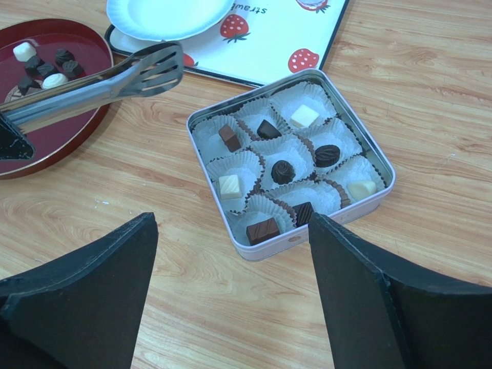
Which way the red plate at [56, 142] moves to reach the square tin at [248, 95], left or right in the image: right.
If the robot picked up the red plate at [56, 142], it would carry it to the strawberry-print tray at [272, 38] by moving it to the right in the frame.
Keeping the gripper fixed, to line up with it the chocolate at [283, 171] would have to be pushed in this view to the left.
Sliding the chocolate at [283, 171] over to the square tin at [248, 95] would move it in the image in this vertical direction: up.
